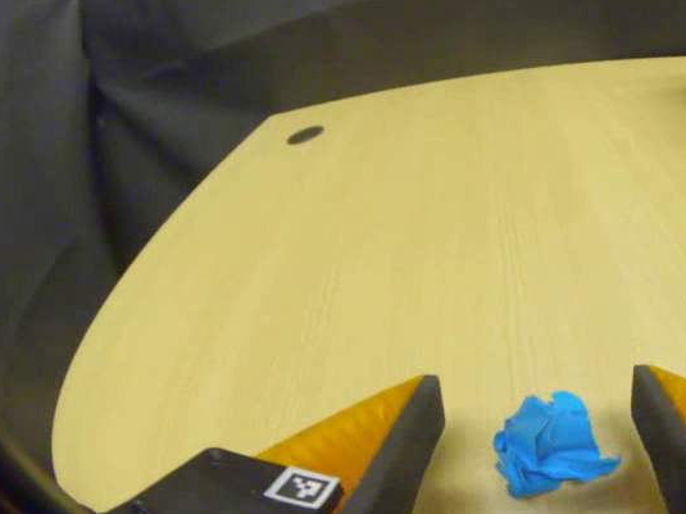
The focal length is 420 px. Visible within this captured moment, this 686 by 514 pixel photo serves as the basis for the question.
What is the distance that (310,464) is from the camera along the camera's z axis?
101mm

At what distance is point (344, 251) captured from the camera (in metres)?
0.340

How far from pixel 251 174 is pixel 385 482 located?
52.7 cm

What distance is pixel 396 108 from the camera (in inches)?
23.39

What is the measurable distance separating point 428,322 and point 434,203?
14.3 cm

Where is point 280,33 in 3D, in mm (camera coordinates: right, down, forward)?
(-163, -453, 678)

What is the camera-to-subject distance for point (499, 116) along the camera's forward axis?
1.479 feet

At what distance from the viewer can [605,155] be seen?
308mm

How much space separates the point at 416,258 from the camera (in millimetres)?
299

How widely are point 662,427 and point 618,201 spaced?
0.771 feet

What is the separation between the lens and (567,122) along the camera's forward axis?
0.383 metres

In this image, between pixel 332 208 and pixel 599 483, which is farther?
pixel 332 208

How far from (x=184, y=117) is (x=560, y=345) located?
0.950 m

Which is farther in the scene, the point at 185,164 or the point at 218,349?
the point at 185,164

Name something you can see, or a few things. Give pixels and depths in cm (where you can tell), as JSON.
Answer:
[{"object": "crumpled paper", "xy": [549, 444]}, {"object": "desk", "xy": [500, 218], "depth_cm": 29.6}]

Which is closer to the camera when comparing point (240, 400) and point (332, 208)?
point (240, 400)

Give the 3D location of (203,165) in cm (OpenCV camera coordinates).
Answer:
(-36.9, -23.2, 97.7)

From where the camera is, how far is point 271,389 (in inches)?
10.11
